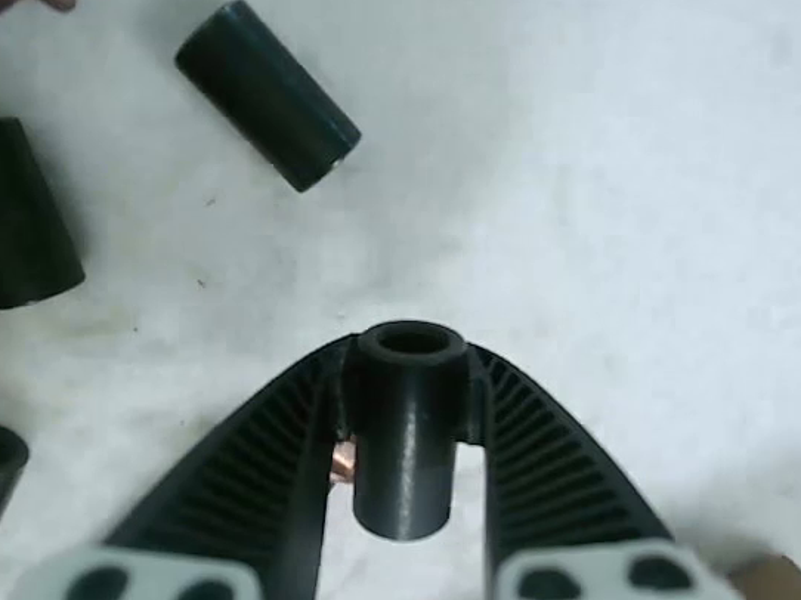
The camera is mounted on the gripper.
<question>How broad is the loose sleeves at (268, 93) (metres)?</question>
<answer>0.018 m</answer>
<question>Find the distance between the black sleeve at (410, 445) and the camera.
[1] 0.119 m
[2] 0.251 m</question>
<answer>[1]</answer>
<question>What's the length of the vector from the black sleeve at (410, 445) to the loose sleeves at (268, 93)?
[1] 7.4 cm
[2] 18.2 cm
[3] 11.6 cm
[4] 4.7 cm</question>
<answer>[1]</answer>
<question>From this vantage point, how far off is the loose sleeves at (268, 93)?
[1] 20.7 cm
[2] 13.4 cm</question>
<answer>[2]</answer>
